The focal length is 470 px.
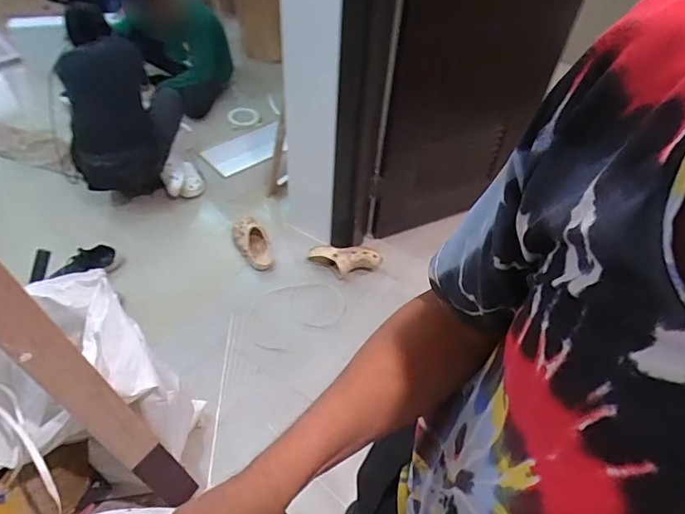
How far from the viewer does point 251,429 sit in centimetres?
141.6

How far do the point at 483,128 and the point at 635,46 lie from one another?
1589mm

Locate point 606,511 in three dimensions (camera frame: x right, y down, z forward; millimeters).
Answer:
(122, 118, 214)

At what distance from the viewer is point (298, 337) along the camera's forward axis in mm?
1563

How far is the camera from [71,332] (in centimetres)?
107.8

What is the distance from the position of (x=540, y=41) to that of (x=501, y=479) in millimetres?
1547

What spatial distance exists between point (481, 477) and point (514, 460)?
0.153ft

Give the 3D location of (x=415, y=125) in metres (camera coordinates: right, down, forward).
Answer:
(0.249, -0.450, 1.593)

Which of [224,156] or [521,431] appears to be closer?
[521,431]

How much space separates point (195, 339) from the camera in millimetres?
1518

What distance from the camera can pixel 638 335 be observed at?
19.1cm

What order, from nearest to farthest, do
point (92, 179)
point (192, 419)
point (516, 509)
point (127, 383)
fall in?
point (516, 509), point (127, 383), point (192, 419), point (92, 179)

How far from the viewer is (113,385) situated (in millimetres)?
947

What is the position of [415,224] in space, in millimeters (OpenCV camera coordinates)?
(308, -137, 1948)

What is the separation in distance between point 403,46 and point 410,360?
1.218 m

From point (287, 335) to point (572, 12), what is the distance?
4.536 feet

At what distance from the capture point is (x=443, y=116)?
1597mm

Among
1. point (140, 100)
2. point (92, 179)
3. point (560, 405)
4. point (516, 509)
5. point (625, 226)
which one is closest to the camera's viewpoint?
point (625, 226)

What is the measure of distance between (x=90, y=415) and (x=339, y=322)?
862mm

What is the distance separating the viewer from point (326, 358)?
5.181 feet

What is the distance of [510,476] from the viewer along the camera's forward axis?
11.37 inches

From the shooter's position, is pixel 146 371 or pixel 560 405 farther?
pixel 146 371

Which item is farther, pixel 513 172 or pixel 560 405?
pixel 513 172
